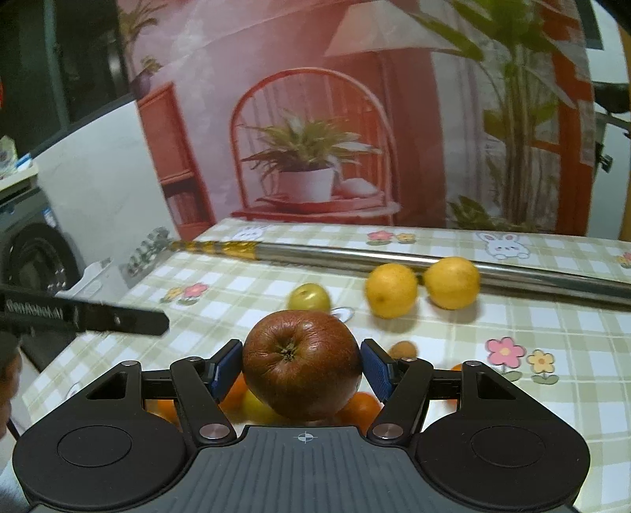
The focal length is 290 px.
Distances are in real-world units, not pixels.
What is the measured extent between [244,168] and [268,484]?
31.41 inches

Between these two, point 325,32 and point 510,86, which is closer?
point 510,86

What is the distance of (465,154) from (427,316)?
1.446ft

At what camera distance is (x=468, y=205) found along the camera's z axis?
0.589 metres

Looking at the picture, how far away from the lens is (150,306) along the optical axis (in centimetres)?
41.9

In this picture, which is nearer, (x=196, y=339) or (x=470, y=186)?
(x=196, y=339)

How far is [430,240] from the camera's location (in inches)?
16.80

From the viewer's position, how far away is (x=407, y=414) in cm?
6.3

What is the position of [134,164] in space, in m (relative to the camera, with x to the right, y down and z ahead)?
(-0.809, -0.533, 1.169)

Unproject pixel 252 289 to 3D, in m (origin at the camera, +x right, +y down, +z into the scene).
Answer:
(-0.070, 0.018, 0.404)

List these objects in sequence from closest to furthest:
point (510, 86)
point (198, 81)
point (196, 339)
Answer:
point (196, 339)
point (510, 86)
point (198, 81)

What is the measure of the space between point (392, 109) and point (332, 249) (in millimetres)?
377

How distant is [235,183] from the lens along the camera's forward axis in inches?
31.09

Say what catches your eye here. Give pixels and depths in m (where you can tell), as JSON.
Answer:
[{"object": "red-brown apple", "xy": [302, 363], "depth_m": 0.114}, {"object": "washing machine", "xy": [32, 253]}]

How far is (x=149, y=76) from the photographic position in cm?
65.6

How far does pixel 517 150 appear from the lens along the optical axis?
46.4 cm

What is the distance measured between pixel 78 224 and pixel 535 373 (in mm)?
1742

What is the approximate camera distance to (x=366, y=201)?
68.4 centimetres
